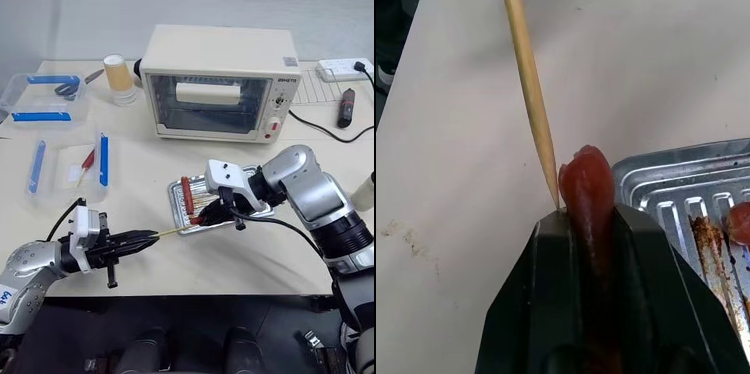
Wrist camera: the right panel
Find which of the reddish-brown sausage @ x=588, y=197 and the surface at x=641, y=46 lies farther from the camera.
surface at x=641, y=46

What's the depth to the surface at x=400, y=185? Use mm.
188

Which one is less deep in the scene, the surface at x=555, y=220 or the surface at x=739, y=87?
surface at x=555, y=220

